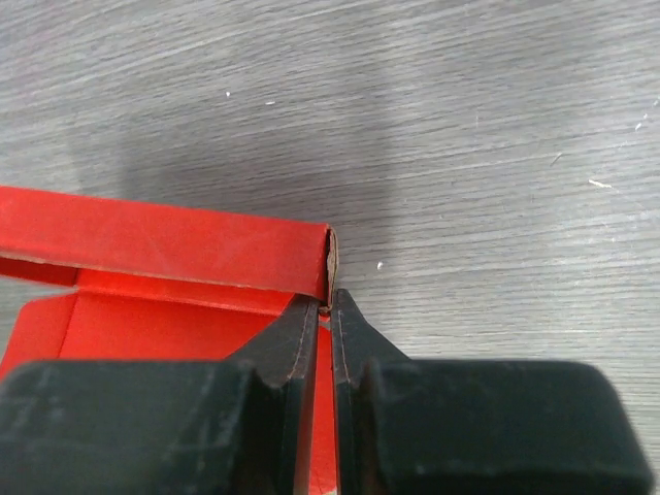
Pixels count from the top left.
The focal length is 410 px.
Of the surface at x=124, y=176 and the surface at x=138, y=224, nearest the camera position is the surface at x=138, y=224.
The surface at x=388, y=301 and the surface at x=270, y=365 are 0.123 meters apart.
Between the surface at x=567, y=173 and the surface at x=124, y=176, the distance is 0.212 meters.
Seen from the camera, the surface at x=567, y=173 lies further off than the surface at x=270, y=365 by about 0.084 meters.
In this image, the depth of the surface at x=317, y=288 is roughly 0.117 meters.
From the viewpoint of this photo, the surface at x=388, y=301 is 0.193 meters away.
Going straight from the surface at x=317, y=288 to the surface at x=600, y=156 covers 0.125 meters.
